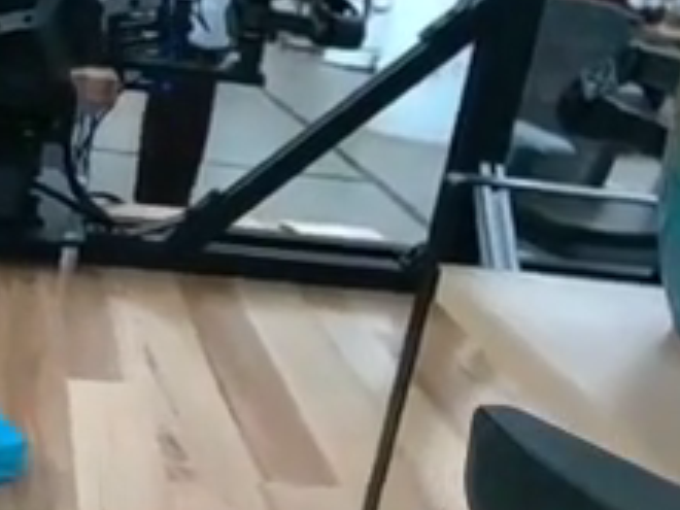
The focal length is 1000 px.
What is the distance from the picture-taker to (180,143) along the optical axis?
0.769 metres

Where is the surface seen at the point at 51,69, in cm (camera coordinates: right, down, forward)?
(-18.6, -12.0, 62.7)

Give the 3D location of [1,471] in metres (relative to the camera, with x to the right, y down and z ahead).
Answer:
(-0.154, 0.099, 0.436)

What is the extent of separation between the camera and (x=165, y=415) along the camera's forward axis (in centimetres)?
54.2

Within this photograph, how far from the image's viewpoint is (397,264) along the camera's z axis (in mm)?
859

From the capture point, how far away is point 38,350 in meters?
0.585

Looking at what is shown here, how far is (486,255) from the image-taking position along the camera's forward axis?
0.788 metres

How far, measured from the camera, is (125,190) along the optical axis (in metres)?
0.789

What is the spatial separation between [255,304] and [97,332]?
0.487 feet

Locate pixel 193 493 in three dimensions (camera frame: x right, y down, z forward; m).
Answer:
(-0.070, 0.113, 0.470)

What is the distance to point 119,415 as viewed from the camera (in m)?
0.529

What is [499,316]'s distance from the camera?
337 mm

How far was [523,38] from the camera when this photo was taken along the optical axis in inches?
31.06
